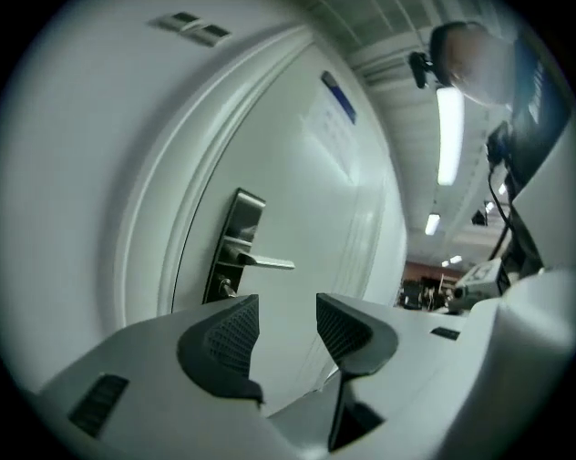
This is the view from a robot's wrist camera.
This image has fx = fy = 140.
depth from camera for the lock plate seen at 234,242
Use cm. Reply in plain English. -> The camera depth at the lock plate seen at 234,242 is 26.8 cm.
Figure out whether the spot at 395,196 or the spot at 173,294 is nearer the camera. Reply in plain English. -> Of the spot at 173,294 and the spot at 395,196, nearest the camera position is the spot at 173,294.
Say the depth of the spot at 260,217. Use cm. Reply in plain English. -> The camera depth at the spot at 260,217 is 30.4 cm.
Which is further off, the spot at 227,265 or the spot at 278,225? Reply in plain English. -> Of the two, the spot at 227,265 and the spot at 278,225, the farther is the spot at 278,225.
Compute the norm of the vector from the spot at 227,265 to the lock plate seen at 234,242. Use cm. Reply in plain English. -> Taking depth into account, the spot at 227,265 and the lock plate seen at 234,242 are 4.9 cm apart.
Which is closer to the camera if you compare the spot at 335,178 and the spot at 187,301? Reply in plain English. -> When the spot at 335,178 and the spot at 187,301 are compared by distance to the camera, the closer is the spot at 187,301.
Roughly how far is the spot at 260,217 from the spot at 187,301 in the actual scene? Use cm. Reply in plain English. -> Measured point to point, the spot at 260,217 and the spot at 187,301 are 23.5 cm apart.
